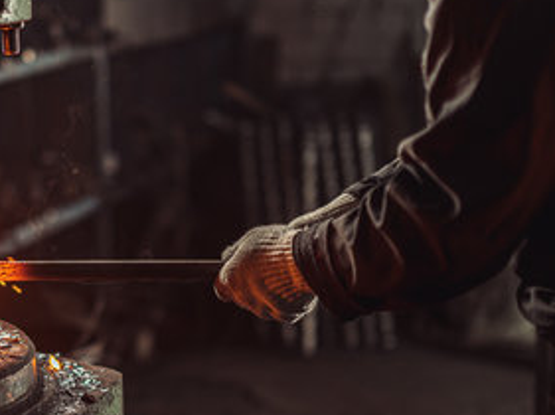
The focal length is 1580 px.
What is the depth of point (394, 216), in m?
1.770
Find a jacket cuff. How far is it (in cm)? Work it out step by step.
Location: (322, 271)
Opposite edges: (301, 232), (348, 319)
Size in the image = √((348 - 301)² + (319 - 232)²) = 99 px
True size ≈ 11.6 cm
Distance = focal length · true size / size in the image = 1580 · 11.6 / 99 = 185.1 cm
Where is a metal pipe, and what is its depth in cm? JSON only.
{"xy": [30, 271], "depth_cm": 190.5}
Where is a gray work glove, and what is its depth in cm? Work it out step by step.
Location: (265, 275)
Opposite edges: (239, 240), (299, 319)
Size in the image = √((299 - 239)² + (319 - 240)²) = 99 px
True size ≈ 12.1 cm
Distance = focal length · true size / size in the image = 1580 · 12.1 / 99 = 193.1 cm
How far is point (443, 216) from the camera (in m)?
1.721
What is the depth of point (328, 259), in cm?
182.7
